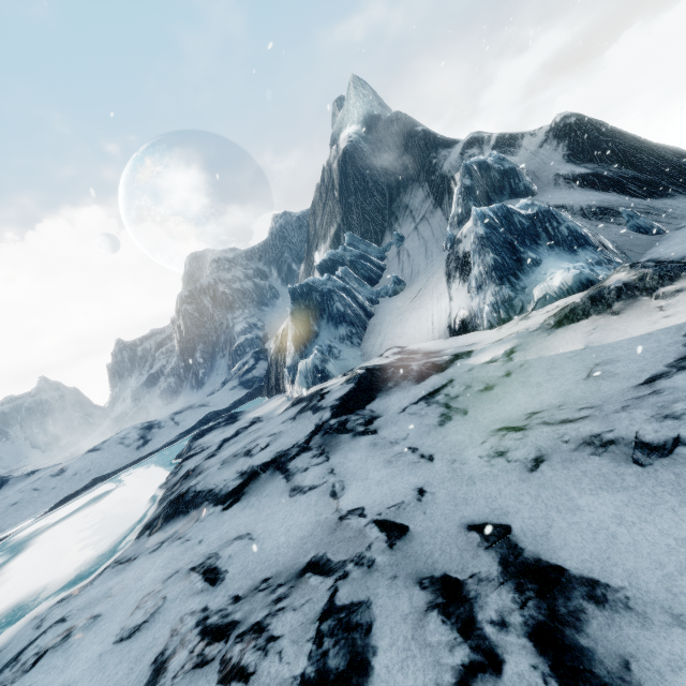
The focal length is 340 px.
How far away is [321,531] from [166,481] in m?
13.9

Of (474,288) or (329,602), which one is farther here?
(474,288)

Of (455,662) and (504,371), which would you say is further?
(504,371)

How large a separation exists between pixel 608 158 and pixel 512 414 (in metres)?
26.4

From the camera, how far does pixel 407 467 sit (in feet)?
22.6

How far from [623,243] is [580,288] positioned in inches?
327

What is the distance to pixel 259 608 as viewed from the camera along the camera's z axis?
4.59m

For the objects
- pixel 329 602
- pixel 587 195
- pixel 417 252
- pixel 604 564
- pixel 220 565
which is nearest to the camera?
pixel 604 564

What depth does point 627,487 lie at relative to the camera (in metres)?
4.28

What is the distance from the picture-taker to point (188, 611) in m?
5.41

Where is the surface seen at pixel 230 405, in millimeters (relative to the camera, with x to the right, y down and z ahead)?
(-11705, 6553, 35844)

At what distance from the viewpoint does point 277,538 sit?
6.59 metres

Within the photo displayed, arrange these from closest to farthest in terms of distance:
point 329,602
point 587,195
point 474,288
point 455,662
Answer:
point 455,662 → point 329,602 → point 474,288 → point 587,195

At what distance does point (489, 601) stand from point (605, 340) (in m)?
7.72

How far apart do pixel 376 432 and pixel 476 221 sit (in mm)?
15377

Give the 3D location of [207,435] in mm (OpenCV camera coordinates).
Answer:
(-8932, 6107, 22594)

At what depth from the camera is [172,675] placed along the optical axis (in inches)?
163

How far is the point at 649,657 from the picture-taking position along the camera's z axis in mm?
2627

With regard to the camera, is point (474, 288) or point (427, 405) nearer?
point (427, 405)

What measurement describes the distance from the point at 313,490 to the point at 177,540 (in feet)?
12.9

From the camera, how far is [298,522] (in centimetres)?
681

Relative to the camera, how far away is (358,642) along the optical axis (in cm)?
343

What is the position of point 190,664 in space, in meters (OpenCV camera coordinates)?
(-1.86, 3.92, 4.19)
